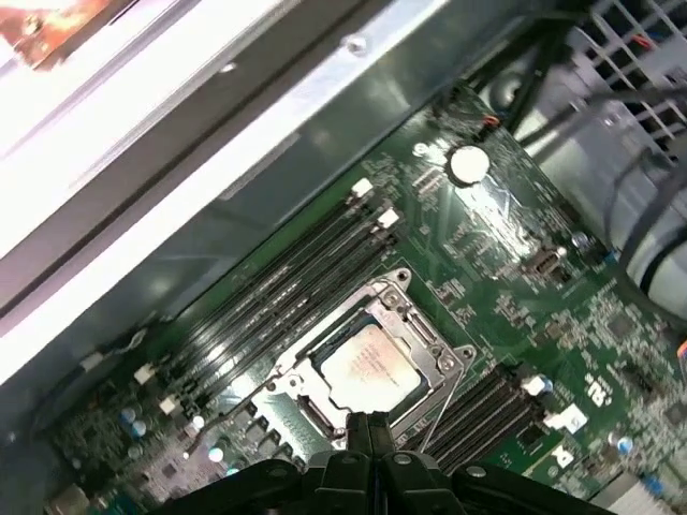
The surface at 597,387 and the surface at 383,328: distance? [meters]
Around 0.126 m, point to point.
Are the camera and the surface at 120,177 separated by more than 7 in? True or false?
false
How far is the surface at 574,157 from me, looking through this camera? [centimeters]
Roughly 24.9 cm.
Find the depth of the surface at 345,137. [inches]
The depth is 7.0 in.
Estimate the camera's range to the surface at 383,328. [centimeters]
About 22.9 cm.
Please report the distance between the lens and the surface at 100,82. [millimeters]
252 mm or so.
